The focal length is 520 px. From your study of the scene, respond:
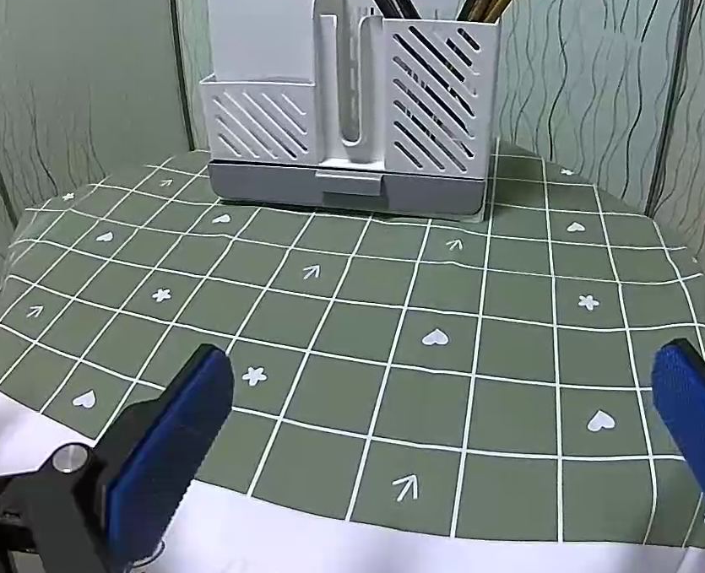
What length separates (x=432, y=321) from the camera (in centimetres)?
32.1

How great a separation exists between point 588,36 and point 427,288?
0.457 meters

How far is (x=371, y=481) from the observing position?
240mm

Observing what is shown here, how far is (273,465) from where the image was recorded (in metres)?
0.249

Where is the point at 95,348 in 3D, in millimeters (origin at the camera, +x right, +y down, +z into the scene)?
(-172, 46, 316)

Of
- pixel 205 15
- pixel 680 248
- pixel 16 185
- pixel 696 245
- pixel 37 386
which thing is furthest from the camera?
pixel 205 15

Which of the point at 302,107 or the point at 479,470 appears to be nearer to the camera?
the point at 479,470

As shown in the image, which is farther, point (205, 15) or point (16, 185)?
point (205, 15)

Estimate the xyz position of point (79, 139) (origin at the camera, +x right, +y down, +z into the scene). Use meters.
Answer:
(-0.499, -0.238, 0.813)

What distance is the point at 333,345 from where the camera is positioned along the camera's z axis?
310 mm

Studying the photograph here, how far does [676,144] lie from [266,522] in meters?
0.645

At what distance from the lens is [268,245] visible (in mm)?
395

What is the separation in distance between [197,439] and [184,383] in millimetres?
12

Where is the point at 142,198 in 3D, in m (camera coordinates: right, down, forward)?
(-0.203, -0.076, 0.464)

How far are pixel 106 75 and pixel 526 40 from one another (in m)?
0.721

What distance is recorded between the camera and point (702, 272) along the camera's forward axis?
0.314 meters

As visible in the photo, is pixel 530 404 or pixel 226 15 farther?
pixel 226 15

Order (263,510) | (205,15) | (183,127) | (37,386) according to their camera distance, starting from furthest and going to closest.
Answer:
1. (183,127)
2. (205,15)
3. (37,386)
4. (263,510)

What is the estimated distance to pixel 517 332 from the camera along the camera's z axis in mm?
308

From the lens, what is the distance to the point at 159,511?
0.083m

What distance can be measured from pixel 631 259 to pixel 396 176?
19.4 centimetres

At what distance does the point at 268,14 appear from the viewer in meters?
0.361

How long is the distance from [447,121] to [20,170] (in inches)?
28.81
